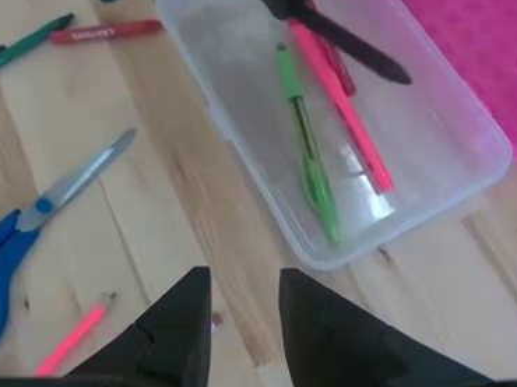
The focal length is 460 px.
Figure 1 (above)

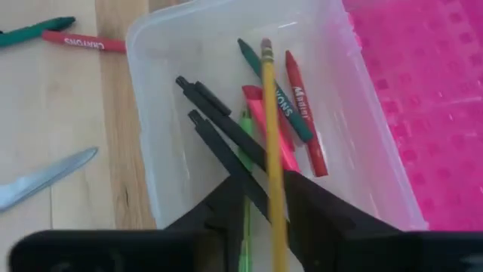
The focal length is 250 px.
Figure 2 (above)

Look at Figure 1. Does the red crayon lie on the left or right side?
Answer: Left.
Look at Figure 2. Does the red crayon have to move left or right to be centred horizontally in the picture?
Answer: Left.
